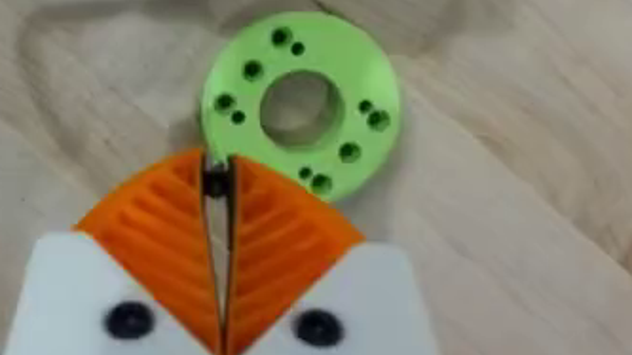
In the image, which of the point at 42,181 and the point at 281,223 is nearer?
the point at 281,223

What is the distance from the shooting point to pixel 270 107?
1.068 feet

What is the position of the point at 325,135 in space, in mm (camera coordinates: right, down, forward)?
(4, -19, 324)

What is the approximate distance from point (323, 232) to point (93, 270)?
0.054 m

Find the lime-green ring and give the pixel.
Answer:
[300,109]

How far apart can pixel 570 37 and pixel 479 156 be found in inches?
2.73

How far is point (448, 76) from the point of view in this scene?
0.339 m

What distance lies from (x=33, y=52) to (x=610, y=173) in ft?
0.927

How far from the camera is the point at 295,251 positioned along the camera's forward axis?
166 mm

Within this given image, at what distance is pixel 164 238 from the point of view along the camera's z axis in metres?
0.164

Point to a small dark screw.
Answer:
(215, 181)

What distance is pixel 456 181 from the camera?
1.154 ft

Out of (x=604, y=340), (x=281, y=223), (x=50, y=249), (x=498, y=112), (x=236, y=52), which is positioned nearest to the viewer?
(x=50, y=249)

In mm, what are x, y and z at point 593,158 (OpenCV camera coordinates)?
(132, -10, 360)

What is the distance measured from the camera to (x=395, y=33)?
32.9cm

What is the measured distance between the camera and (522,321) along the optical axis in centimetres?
37.5

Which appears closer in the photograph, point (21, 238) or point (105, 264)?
point (105, 264)

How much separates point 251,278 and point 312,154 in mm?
159

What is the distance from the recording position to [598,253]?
373 mm
